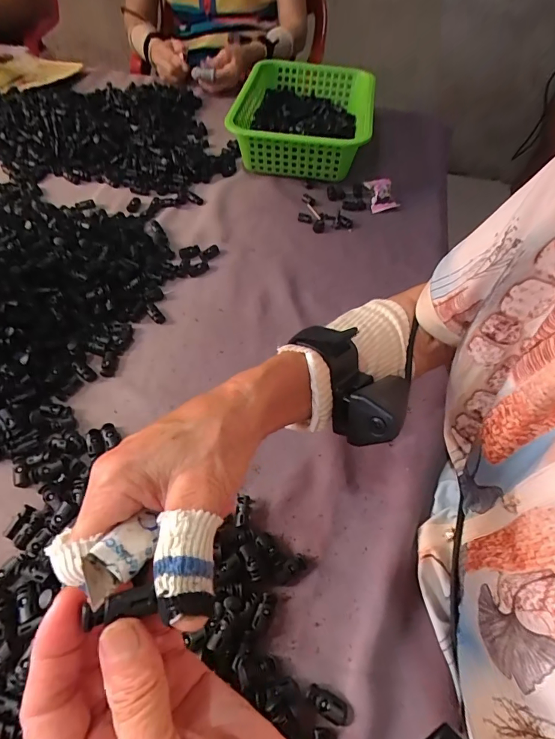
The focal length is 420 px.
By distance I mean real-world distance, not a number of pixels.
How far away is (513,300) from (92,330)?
410 millimetres

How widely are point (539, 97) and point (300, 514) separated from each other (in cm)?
191.1

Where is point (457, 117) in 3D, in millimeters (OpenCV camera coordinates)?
(625, -875, 1440)

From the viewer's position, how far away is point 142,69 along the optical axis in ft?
3.34

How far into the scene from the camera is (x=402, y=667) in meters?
0.31

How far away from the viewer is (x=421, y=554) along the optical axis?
1.107 ft

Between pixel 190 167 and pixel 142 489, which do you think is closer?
pixel 142 489

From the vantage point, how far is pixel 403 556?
0.34 metres

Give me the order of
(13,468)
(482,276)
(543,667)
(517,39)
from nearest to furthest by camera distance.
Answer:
1. (543,667)
2. (482,276)
3. (13,468)
4. (517,39)

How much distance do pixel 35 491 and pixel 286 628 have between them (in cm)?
23.7

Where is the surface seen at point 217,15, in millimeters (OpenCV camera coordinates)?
(-143, -837, 983)

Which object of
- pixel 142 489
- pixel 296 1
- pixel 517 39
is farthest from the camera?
pixel 517 39

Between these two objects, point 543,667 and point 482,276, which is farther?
point 482,276

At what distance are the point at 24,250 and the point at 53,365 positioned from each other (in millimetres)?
137

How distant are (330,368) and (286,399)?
0.04 meters

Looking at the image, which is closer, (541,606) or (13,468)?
(541,606)

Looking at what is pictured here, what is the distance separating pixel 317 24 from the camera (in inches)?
42.52

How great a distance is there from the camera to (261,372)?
0.23 metres

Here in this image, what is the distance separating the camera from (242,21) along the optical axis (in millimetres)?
920

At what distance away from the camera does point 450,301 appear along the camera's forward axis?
0.987ft

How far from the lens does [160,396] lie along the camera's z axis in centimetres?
42.5

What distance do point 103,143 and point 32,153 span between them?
0.387ft

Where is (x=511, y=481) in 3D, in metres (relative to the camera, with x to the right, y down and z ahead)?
(0.165, 0.079, 0.293)
